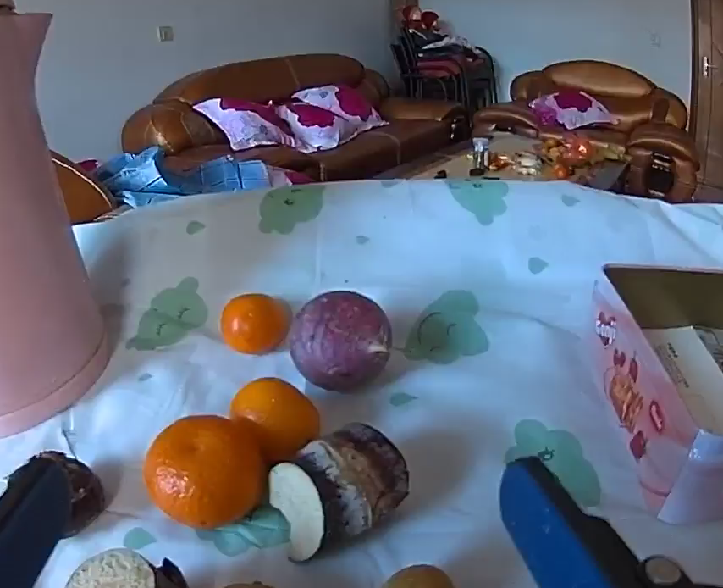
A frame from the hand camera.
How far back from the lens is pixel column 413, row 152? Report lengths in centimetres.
Roughly 291.5 cm.
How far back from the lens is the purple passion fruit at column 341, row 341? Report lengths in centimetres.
Roughly 24.5 cm.
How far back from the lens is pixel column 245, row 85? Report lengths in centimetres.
Roughly 270.1 cm.
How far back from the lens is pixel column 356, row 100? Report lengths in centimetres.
Roughly 306.5 cm.
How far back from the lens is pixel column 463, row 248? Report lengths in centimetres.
Roughly 34.3 cm.
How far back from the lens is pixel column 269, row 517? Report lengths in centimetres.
Roughly 19.0 cm.
